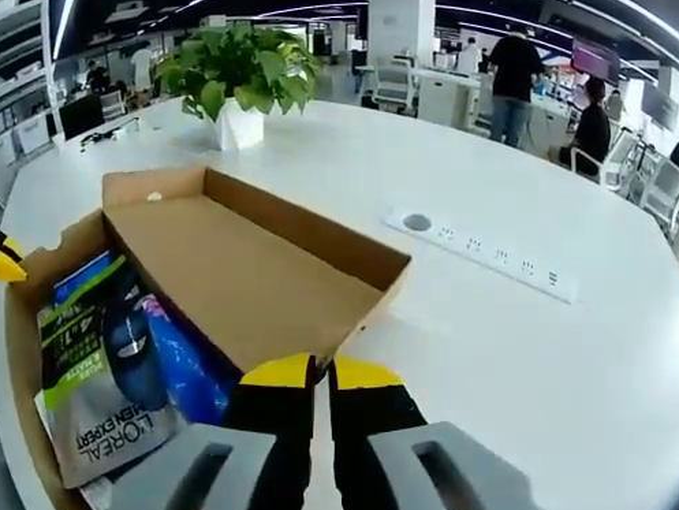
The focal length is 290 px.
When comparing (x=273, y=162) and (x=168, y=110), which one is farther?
(x=168, y=110)

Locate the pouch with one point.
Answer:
(89, 372)

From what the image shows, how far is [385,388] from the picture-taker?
0.087 meters

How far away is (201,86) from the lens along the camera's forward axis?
452 millimetres

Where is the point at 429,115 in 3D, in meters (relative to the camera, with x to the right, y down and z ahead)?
(0.961, -1.423, 2.639)

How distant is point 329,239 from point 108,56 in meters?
7.056

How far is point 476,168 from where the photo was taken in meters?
0.562

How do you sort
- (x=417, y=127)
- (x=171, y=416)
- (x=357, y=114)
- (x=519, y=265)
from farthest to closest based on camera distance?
(x=357, y=114), (x=417, y=127), (x=519, y=265), (x=171, y=416)

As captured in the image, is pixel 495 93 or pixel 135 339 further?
pixel 495 93

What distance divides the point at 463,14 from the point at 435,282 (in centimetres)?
681.7

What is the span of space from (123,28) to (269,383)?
7310 millimetres

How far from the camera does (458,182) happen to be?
50.3cm

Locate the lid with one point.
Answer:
(252,270)

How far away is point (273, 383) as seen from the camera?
8.8 cm

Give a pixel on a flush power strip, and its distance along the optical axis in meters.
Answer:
[487, 252], 0.348 meters

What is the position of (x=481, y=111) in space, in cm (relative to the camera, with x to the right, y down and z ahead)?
(144.4, -138.2, 235.6)

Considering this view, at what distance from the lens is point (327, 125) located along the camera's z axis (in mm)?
757

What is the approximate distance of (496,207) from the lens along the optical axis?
44.0 centimetres

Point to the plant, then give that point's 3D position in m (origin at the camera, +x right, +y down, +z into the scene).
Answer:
(232, 73), at (-0.202, -0.348, 0.446)

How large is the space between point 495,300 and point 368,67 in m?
3.349

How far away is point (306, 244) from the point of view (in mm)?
260
